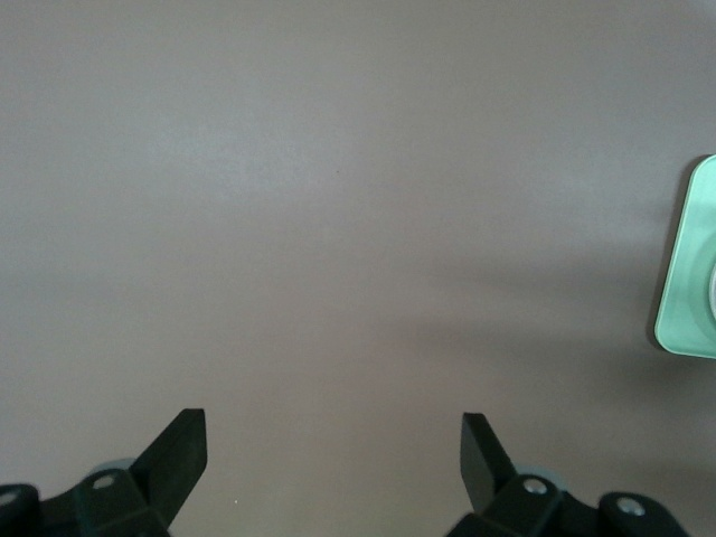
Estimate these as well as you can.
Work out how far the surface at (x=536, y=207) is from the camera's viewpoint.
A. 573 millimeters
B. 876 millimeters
A
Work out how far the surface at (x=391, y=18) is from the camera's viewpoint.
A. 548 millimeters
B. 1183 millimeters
A
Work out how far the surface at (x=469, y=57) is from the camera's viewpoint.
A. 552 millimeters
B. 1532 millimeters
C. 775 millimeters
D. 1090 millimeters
A
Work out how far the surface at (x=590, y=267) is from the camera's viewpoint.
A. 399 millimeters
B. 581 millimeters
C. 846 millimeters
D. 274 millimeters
B
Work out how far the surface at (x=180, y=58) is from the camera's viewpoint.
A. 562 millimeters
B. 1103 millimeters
A
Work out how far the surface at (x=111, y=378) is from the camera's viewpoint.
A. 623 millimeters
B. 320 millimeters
A
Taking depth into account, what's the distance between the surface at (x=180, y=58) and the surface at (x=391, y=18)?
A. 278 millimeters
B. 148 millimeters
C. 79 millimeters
A
